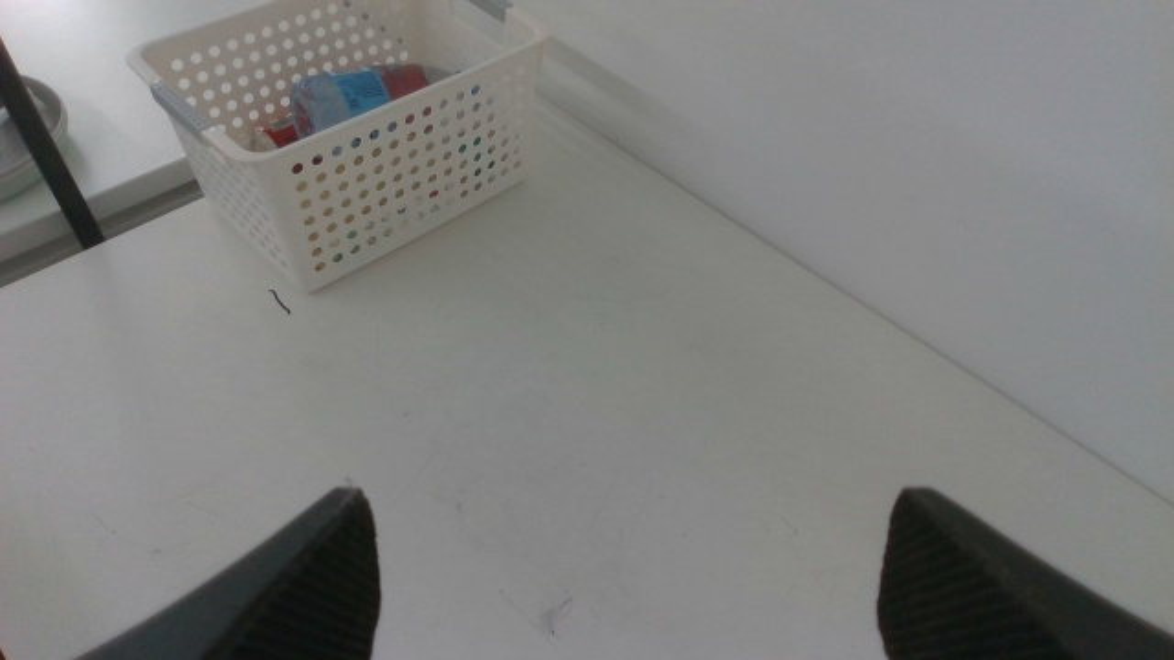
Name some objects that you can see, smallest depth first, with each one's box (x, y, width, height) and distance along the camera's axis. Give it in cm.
- white plastic basket: [128, 0, 417, 292]; 59.2 cm
- clear plastic bottle: [290, 64, 159, 74]; 63.4 cm
- black pole: [0, 38, 105, 211]; 65.5 cm

